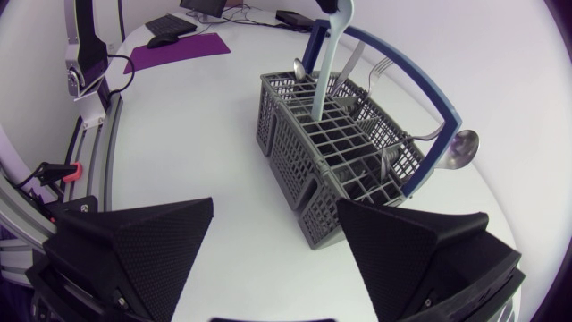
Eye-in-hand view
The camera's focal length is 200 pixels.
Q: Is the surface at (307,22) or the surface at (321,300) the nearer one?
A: the surface at (321,300)
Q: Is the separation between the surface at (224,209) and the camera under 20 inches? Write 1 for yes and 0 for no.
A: 1
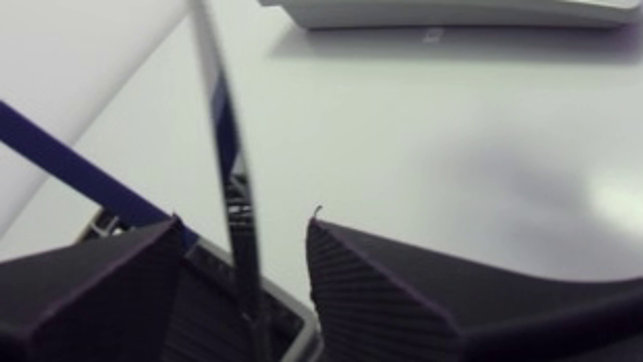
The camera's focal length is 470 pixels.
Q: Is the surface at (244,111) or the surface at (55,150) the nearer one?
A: the surface at (55,150)
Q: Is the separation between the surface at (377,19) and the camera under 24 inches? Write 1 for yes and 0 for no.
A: 1
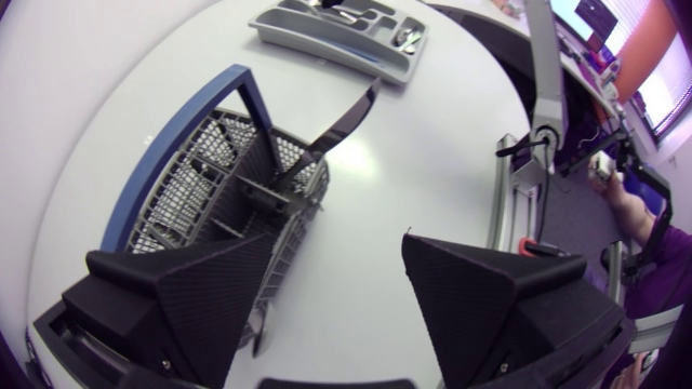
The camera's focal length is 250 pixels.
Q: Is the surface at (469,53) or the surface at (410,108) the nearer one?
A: the surface at (410,108)
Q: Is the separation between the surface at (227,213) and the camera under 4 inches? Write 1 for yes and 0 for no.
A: 0
